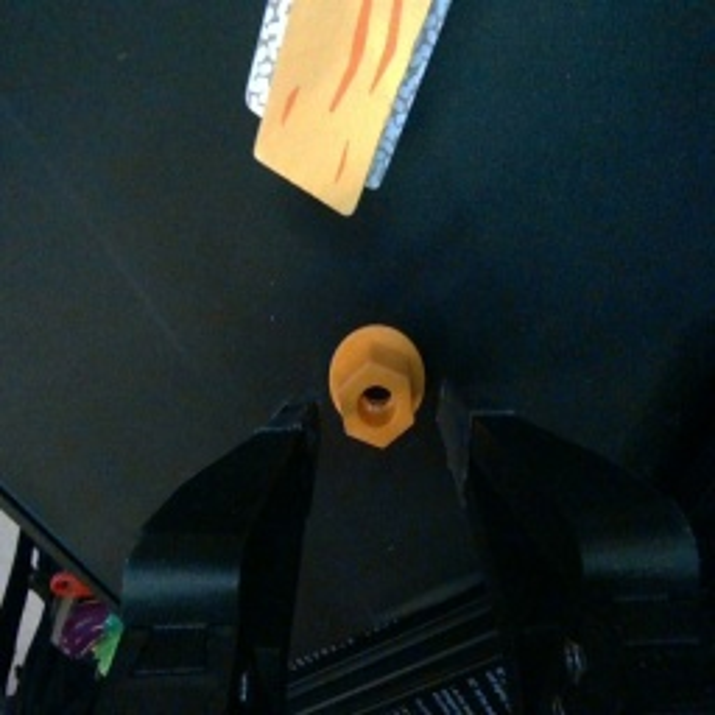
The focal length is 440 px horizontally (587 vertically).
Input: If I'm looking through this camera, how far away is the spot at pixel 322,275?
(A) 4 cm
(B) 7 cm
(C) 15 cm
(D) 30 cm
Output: C
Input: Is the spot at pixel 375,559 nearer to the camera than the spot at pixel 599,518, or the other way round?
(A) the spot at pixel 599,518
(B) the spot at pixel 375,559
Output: A
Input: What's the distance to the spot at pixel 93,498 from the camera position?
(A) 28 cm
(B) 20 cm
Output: B
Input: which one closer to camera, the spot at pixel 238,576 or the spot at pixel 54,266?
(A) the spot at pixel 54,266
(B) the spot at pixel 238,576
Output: B
